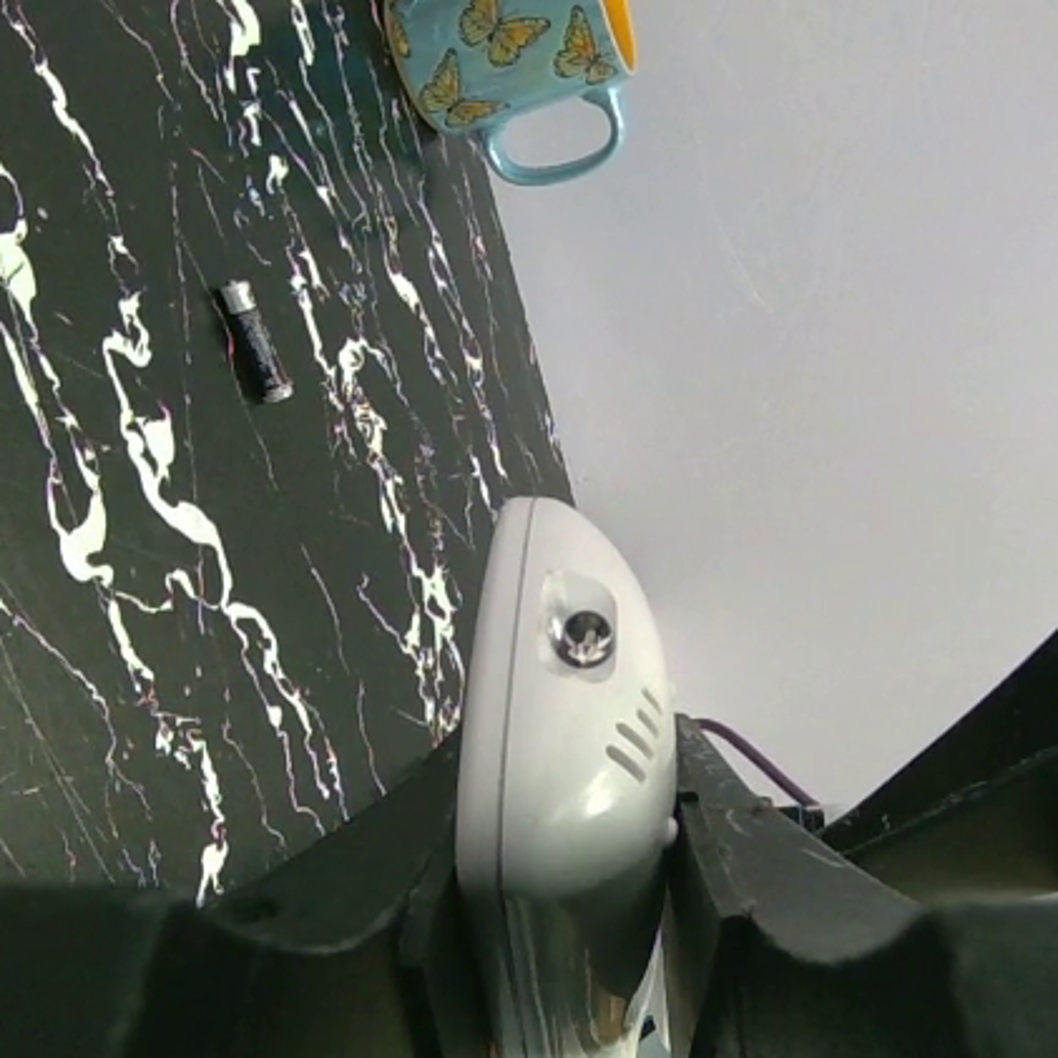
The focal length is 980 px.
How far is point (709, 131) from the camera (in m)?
0.65
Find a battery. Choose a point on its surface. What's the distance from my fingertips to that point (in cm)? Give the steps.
Where the fingertips would meet: at (579, 734), depth ≈ 14.9 cm
Battery: at (250, 335), depth ≈ 34.4 cm
Forward = object depth - fingertip depth = 34.4 - 14.9 = 19.5 cm
Right of the fingertips ≈ -11.9 cm
Down from the fingertips ≈ -11.5 cm
Distance = sqrt(forward^2 + right^2 + down^2) = sqrt(19.5^2 + (-11.9)^2 + (-11.5)^2) = 25.6 cm
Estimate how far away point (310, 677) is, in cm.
35.8
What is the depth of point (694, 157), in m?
0.66
